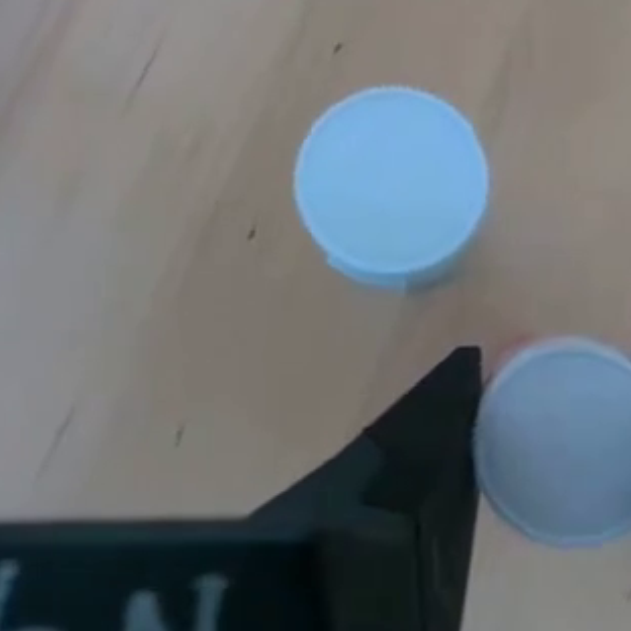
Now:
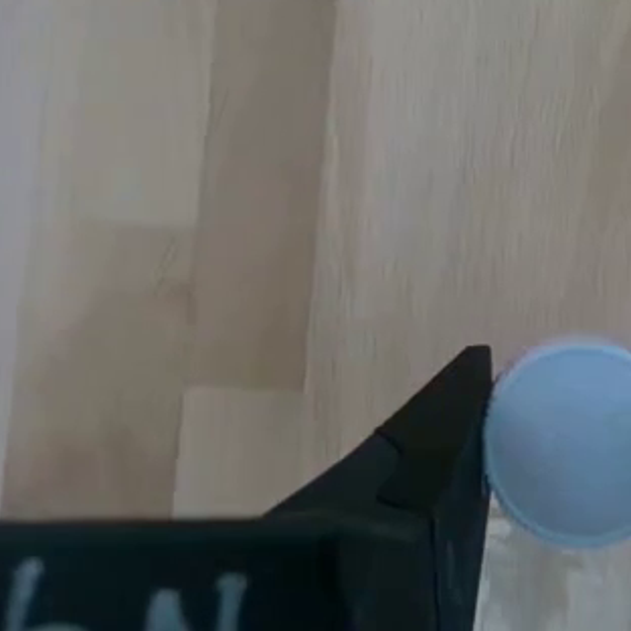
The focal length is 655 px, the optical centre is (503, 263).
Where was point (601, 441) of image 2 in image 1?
moved
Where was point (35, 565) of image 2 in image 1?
on the gripper
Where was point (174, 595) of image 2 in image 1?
on the gripper
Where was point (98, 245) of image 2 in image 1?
out of view
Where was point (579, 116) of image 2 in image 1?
out of view
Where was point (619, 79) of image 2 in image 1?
out of view
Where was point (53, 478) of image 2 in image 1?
out of view
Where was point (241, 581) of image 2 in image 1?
on the gripper
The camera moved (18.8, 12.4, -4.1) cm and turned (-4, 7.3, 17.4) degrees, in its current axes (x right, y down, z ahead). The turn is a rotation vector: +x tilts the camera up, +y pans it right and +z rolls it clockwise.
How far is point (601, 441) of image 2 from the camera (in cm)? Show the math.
Same point in image 1: it moved, so can't triangulate
Estimated depth ≈ 8.4 cm
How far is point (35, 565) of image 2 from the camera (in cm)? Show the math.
Same point in image 1: it moves with the camera, so can't triangulate
Estimated depth ≈ 3.3 cm
